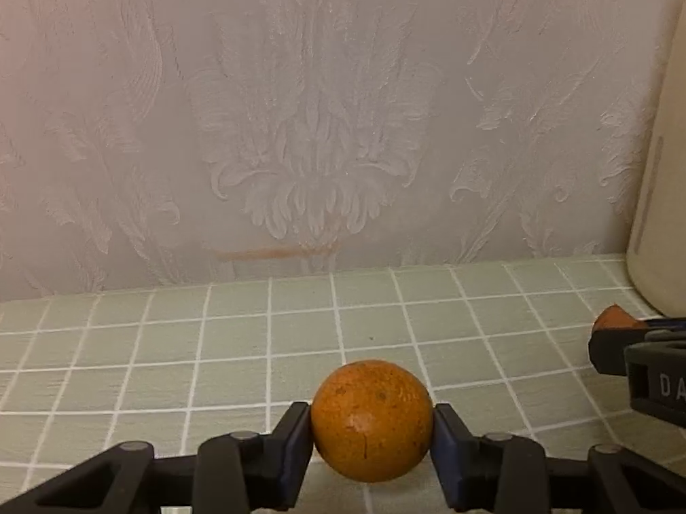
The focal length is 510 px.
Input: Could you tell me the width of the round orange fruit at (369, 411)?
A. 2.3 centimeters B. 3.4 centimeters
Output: B.
